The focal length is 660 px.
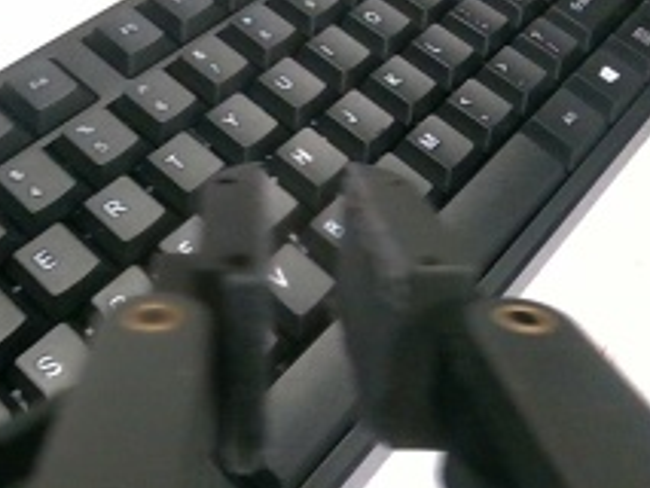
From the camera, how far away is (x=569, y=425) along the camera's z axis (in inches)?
2.50

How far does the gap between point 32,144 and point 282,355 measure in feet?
0.256

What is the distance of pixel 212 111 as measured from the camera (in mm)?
161

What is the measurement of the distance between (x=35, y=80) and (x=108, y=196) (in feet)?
0.128

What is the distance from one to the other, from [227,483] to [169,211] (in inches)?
2.49

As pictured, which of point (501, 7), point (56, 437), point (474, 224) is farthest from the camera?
point (501, 7)

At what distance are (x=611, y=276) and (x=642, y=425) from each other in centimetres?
12.8

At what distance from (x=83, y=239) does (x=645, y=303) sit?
0.469ft

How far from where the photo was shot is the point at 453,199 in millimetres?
164

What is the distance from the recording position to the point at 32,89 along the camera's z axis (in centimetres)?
15.5

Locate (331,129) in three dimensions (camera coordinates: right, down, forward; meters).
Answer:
(0.001, -0.028, 0.169)

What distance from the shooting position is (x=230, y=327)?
8.4cm

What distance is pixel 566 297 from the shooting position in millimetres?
178

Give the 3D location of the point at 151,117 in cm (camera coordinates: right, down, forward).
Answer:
(-4.2, -3.0, 15.8)

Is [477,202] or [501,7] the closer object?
[477,202]

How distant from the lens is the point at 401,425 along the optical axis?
0.087m

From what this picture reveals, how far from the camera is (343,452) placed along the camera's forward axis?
130 millimetres

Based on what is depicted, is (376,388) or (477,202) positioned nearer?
(376,388)

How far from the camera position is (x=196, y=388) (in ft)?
0.218

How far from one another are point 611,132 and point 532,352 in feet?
0.450

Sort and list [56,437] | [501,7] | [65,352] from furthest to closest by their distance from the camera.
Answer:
[501,7] > [65,352] > [56,437]

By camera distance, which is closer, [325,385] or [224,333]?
[224,333]

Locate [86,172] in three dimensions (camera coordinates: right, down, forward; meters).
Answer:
(-0.055, -0.017, 0.149)
